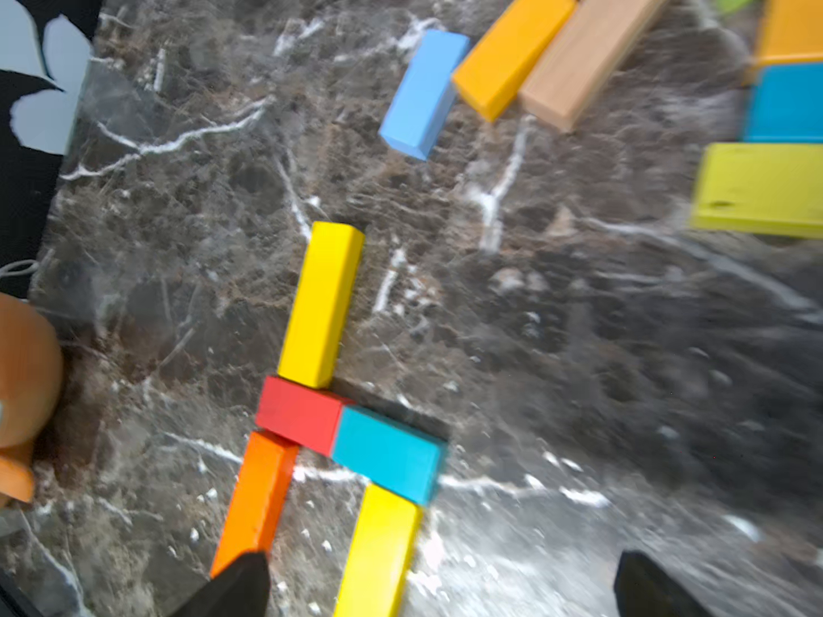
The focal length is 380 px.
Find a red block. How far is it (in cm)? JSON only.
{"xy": [298, 412], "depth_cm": 22.2}
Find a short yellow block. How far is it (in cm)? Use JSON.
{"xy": [321, 305], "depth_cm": 22.4}
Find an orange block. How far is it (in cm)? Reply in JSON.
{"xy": [257, 502], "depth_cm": 22.8}
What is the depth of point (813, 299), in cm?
14.9
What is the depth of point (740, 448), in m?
0.15
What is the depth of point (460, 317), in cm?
20.5
